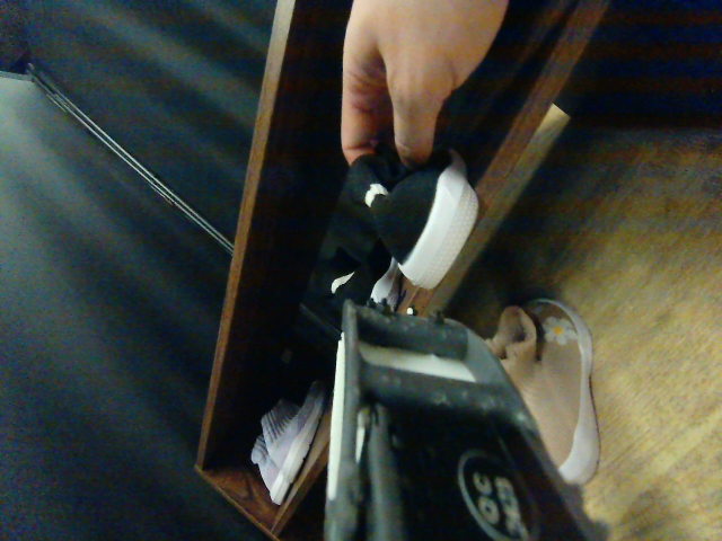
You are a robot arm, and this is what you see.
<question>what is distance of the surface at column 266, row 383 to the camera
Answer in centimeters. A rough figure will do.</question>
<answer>37</answer>
